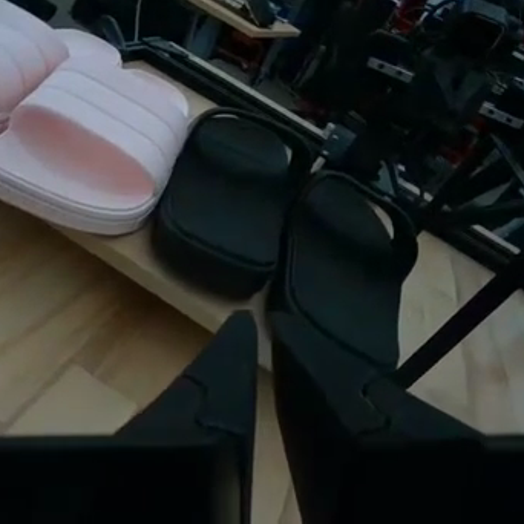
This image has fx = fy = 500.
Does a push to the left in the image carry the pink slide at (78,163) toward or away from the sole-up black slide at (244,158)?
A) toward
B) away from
B)

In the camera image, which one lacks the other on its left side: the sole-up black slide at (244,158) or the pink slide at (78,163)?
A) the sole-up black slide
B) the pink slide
B)

